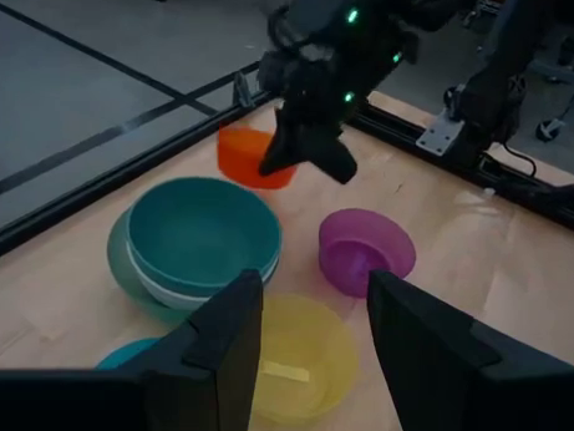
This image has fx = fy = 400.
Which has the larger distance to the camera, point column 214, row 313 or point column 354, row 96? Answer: point column 354, row 96
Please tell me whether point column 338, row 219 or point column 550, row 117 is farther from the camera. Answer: point column 550, row 117
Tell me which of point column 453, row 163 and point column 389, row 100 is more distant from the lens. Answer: point column 389, row 100
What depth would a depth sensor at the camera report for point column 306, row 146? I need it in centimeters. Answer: 39.6 cm
